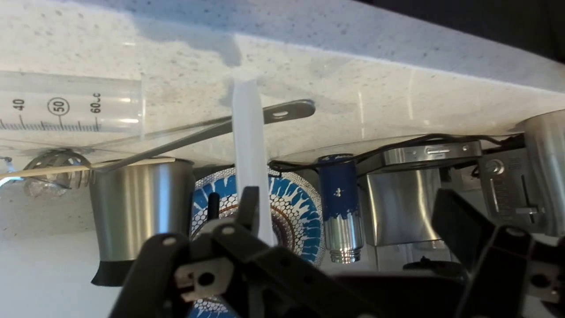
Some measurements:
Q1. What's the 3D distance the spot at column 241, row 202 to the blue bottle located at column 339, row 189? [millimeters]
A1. Straight-line distance, the spot at column 241, row 202 to the blue bottle located at column 339, row 189: 478 millimeters.

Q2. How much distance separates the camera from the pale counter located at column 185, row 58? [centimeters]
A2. From the lens, the pale counter located at column 185, row 58 is about 17.4 centimeters away.

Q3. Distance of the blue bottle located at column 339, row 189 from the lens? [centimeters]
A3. Relative to the camera, the blue bottle located at column 339, row 189 sits at a depth of 59.8 centimeters.

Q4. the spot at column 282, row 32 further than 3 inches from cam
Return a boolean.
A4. True

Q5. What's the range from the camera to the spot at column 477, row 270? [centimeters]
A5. From where the picture was taken, the spot at column 477, row 270 is about 8.8 centimeters away.

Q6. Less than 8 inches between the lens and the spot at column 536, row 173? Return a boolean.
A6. False

